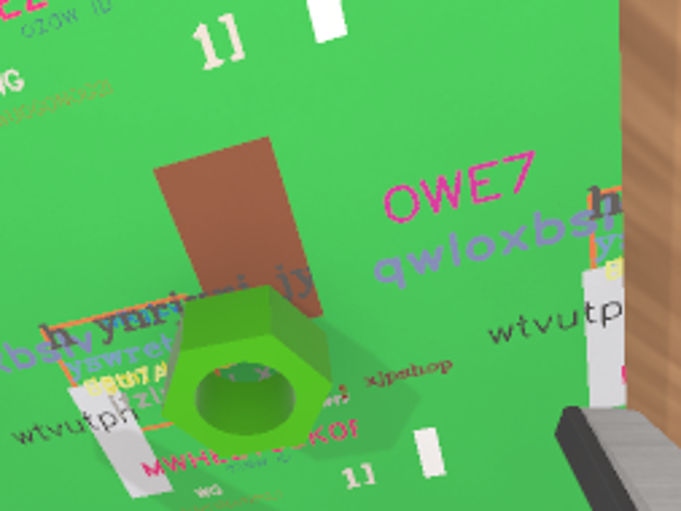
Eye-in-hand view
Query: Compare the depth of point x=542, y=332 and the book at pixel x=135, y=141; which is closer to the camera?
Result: the book at pixel x=135, y=141
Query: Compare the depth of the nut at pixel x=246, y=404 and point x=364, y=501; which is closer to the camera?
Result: the nut at pixel x=246, y=404
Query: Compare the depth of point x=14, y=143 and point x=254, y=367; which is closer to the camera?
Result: point x=14, y=143
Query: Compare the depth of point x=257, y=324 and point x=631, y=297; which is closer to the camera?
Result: point x=257, y=324
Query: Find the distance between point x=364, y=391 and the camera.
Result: 5.7 inches
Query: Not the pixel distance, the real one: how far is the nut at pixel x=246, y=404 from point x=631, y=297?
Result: 2.9 inches
